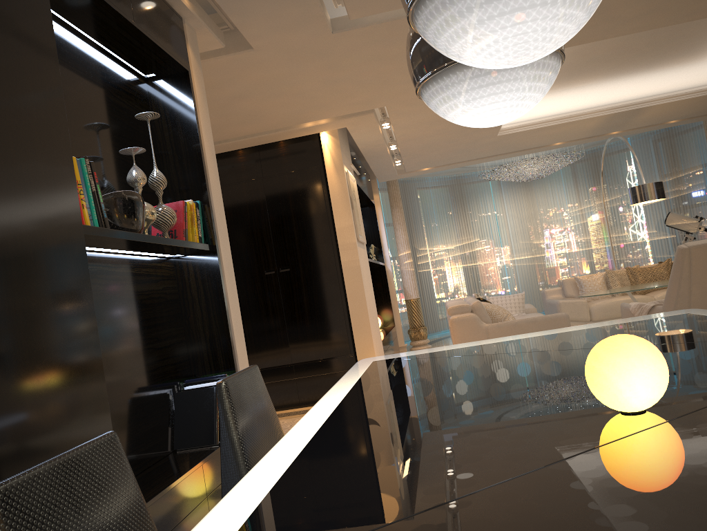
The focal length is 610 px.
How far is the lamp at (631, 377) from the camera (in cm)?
99.7
